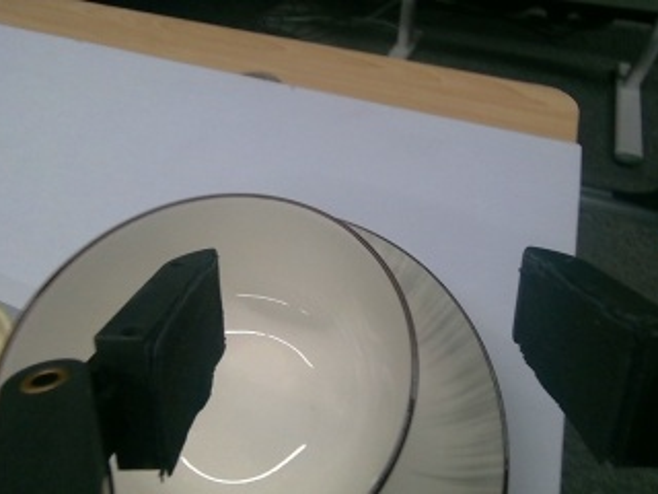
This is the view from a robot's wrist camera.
Question: Report the depth value at the ribbed white plate at (457,340). [centimetres] A rough figure will do.
Answer: 17

Question: please estimate depth for the spot at pixel (7,241)
[centimetres] A rough figure will do.
Answer: 24

Question: Is the spot at pixel (210,31) farther from the camera than the saucer at (457,371)? Reply YES or NO.
Answer: YES.

Question: Of the two, the white round bowl at (305,340) and the spot at pixel (420,196), which one is farther back?
Answer: spot at pixel (420,196)

Question: How far would I have to move to get from the spot at pixel (218,245) to the white round bowl at (305,340) in a straight line, in centimetres? A rough figure will do.
Answer: 5

Question: What's the camera depth reading for the spot at pixel (319,447), in centimetres? A rough figure will do.
Answer: 16

Question: Please report how much more distance separates the camera from the spot at pixel (471,27) than from the spot at pixel (218,245). [centimetres] A rough figure will do.
Answer: 126

